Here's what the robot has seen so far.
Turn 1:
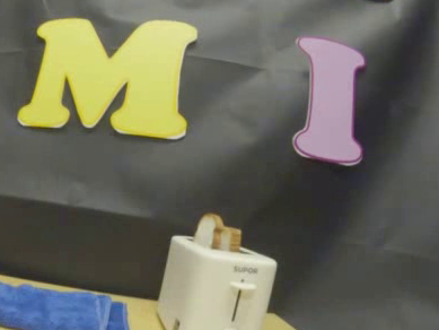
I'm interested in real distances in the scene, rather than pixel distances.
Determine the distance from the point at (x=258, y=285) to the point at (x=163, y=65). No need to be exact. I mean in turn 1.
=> 21 inches
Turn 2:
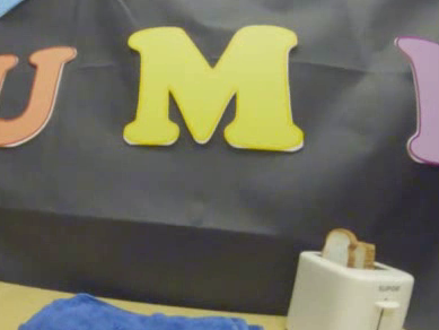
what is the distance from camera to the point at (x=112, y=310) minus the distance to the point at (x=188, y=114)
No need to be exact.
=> -9 inches
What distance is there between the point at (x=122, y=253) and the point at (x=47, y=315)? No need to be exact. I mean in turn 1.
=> 10 inches
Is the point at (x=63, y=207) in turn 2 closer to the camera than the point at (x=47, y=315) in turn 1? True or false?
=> False
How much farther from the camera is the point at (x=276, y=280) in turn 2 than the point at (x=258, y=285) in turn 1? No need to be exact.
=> 9 inches
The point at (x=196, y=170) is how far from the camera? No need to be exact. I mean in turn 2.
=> 29 inches
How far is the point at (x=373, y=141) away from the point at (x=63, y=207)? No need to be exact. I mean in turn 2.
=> 26 inches
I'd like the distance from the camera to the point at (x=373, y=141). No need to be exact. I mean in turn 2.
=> 27 inches
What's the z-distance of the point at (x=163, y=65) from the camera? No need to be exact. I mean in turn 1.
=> 30 inches
